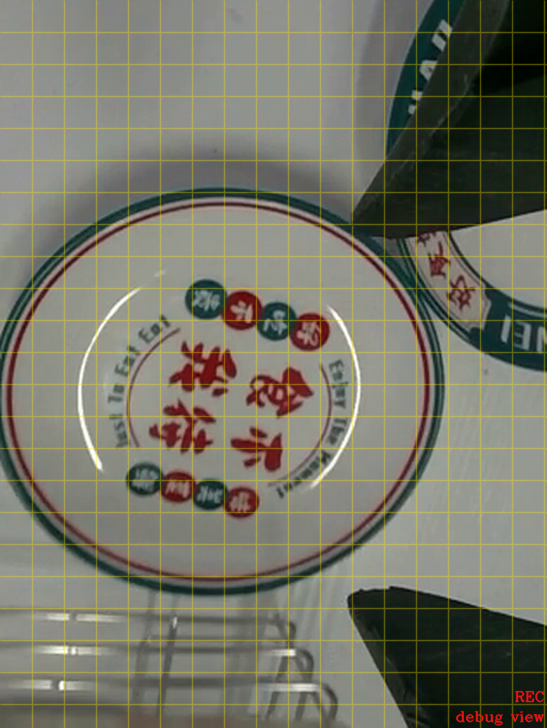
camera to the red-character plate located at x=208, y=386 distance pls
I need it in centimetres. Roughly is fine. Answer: 32cm
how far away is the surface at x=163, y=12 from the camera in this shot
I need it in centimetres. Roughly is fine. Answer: 26cm
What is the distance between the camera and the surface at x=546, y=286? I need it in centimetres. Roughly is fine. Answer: 31cm
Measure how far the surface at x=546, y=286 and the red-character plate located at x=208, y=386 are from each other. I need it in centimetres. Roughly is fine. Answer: 16cm
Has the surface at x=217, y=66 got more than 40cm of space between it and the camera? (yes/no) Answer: no
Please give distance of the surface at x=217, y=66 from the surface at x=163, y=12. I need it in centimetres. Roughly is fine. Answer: 3cm
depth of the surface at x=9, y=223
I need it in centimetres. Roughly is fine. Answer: 28cm
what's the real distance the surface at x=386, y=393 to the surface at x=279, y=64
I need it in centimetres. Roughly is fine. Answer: 15cm
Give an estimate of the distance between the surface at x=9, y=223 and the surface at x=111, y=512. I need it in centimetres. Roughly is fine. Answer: 14cm
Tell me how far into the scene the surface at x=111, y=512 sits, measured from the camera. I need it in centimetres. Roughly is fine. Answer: 33cm
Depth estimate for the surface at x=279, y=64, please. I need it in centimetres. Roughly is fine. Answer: 27cm
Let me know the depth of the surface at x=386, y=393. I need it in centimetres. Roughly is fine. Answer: 33cm
